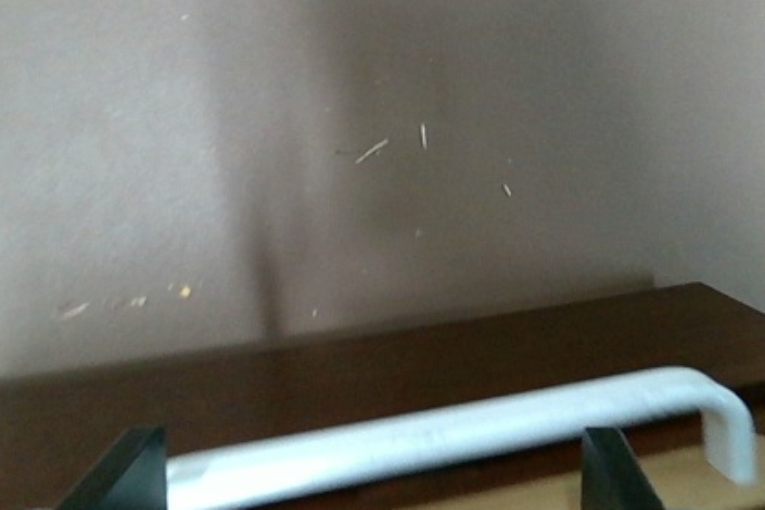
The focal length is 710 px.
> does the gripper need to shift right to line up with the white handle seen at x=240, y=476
No
